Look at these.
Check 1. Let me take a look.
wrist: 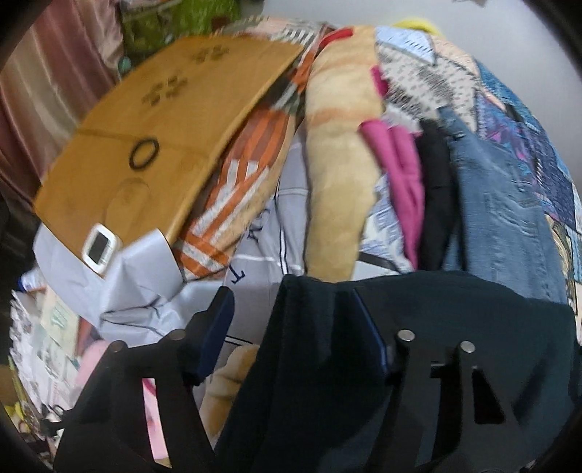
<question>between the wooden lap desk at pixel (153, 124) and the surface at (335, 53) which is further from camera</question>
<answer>The surface at (335, 53) lies farther out.</answer>
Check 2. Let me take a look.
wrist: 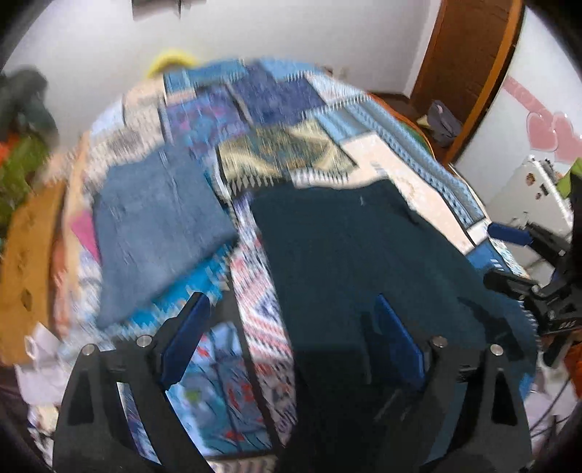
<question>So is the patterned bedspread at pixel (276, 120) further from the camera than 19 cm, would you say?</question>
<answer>yes</answer>
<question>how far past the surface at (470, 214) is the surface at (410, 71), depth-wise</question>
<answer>About 124.4 cm.</answer>
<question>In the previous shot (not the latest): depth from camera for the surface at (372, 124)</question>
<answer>That's 18.5 cm.</answer>
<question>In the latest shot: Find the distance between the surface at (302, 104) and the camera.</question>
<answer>Somewhere near 47.6 cm.</answer>
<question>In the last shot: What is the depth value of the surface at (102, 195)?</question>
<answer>The depth is 27.2 cm.</answer>
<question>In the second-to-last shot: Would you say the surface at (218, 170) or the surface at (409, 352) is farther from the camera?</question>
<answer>The surface at (218, 170) is further.</answer>
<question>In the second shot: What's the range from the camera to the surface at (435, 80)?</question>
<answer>Somewhere near 135.4 cm.</answer>
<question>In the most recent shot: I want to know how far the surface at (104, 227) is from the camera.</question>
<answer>Roughly 25.1 cm from the viewpoint.</answer>
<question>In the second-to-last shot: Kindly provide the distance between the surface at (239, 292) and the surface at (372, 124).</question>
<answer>Just about 19.8 cm.</answer>
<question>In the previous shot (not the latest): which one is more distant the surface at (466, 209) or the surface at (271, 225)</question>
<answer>The surface at (271, 225) is further away.</answer>
